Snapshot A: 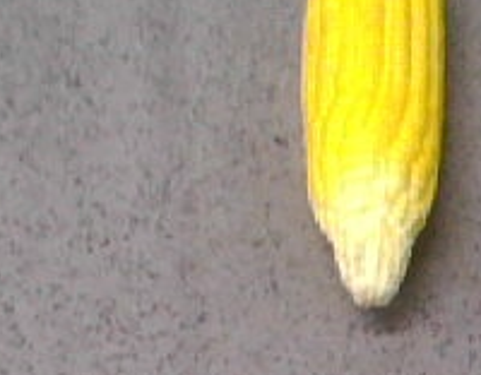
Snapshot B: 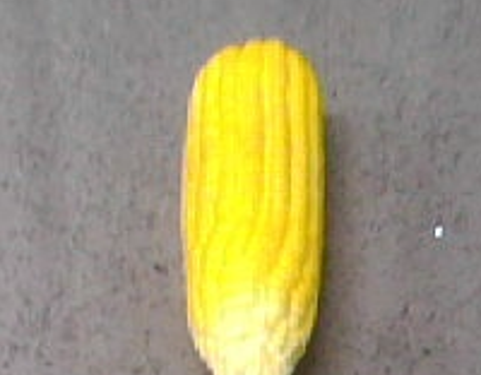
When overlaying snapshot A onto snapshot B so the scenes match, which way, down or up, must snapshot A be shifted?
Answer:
down
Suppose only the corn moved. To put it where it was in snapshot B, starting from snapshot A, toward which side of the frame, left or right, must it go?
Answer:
left
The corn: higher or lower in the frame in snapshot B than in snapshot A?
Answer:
lower
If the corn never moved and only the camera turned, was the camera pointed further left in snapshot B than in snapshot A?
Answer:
no
